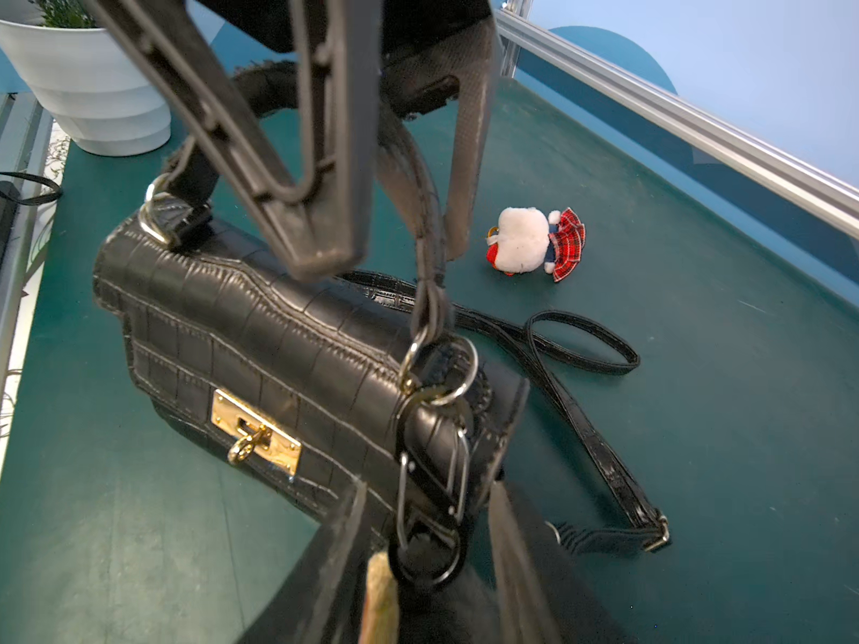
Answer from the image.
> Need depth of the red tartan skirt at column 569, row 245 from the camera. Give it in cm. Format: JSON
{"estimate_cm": 34}
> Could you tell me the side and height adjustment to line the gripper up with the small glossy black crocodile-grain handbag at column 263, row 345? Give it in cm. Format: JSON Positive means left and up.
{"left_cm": 6, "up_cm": 1}
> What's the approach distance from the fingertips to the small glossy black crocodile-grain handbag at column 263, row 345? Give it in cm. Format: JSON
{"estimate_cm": 6}
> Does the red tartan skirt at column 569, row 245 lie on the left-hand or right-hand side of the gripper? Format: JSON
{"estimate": "right"}
